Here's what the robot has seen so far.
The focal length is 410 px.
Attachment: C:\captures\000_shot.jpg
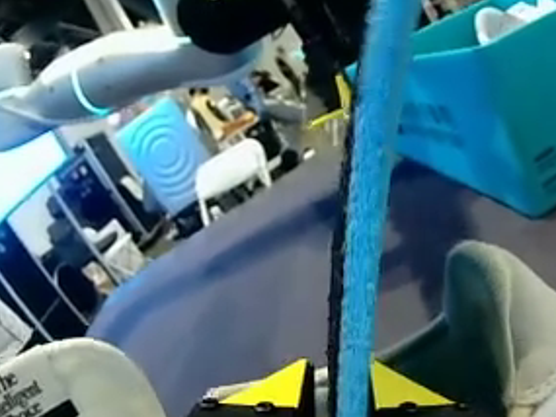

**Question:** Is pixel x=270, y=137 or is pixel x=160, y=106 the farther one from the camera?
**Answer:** pixel x=270, y=137

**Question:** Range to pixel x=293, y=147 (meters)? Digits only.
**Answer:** 3.97

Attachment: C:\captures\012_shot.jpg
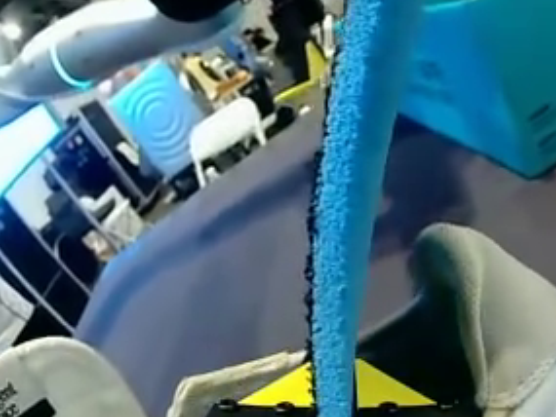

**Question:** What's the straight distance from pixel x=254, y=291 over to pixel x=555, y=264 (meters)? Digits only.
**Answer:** 0.26

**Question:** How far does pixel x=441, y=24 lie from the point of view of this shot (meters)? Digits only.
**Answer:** 0.25

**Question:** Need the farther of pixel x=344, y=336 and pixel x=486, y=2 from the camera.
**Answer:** pixel x=486, y=2

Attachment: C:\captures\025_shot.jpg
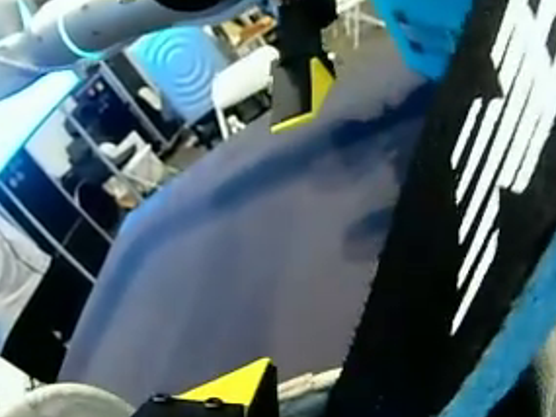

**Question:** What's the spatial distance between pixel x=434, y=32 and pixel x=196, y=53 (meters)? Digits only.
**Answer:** 2.98

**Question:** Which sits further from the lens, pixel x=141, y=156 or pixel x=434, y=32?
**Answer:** pixel x=141, y=156

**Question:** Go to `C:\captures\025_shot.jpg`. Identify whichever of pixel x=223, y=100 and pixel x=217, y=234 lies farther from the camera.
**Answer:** pixel x=223, y=100

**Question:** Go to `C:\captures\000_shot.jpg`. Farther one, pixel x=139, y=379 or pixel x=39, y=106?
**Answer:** pixel x=39, y=106

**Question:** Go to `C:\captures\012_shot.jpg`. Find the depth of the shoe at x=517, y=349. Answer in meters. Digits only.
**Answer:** 0.08

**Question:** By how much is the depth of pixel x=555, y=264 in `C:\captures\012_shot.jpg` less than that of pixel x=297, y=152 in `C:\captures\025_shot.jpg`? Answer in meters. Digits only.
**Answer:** 0.35

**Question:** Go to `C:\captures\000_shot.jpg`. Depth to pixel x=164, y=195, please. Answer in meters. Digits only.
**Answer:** 3.34

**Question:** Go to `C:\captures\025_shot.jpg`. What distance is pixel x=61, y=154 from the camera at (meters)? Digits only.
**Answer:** 3.61

